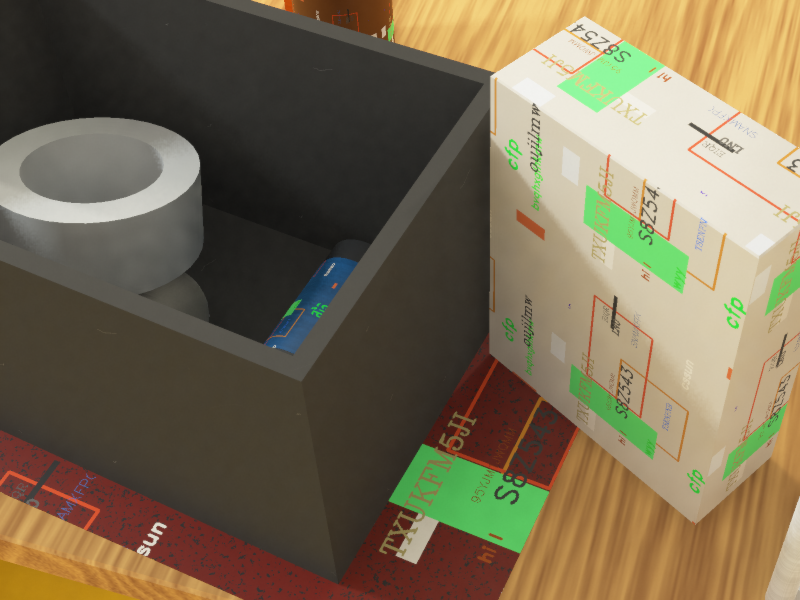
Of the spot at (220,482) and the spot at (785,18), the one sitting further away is the spot at (785,18).
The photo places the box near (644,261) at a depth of 0.57 meters.
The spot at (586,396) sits 0.68 meters from the camera.
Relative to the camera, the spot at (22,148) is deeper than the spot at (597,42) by 0.13 meters.
